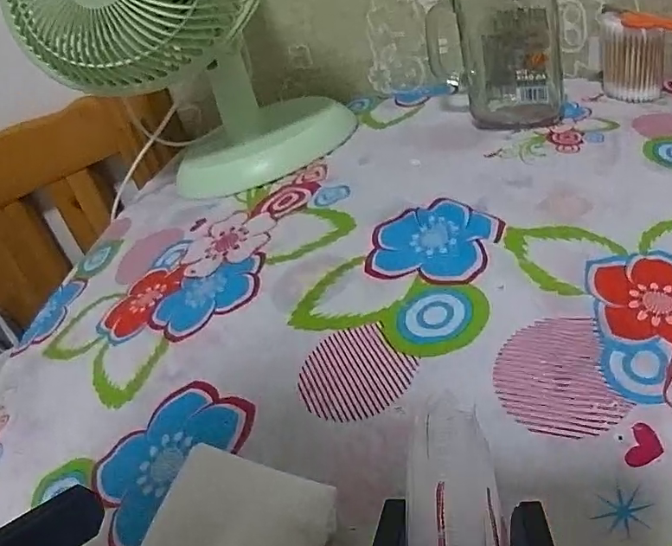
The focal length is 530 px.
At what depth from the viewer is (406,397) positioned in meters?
0.207

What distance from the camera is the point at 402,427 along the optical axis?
195 mm

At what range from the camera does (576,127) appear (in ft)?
1.221

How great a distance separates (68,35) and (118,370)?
0.240m

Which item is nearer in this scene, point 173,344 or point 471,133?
point 173,344

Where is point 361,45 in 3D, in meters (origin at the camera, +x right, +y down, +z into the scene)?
(0.014, -0.238, 0.522)

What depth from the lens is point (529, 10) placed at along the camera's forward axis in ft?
1.105

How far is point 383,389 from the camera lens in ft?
0.700

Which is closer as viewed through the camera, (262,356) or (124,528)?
(124,528)

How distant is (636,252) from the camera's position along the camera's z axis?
23.8cm

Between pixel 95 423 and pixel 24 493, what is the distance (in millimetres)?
58

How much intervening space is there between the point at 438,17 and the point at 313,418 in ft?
1.385

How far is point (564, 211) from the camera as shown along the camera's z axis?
282 millimetres

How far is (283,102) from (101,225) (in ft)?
1.071

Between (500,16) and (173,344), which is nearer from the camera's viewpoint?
(173,344)

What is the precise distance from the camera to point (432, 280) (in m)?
0.263

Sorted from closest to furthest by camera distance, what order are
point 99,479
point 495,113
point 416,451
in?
point 416,451 → point 99,479 → point 495,113

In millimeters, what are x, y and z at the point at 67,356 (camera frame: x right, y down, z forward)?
(-182, 45, 322)

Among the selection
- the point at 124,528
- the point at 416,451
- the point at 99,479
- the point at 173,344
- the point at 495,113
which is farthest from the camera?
the point at 495,113

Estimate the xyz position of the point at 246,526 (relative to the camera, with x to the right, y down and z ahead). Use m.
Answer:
(-0.031, 0.078, 0.154)

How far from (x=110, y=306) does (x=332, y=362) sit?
0.652 feet

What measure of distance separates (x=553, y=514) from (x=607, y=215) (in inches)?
7.27

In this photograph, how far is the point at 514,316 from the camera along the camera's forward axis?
0.739 ft
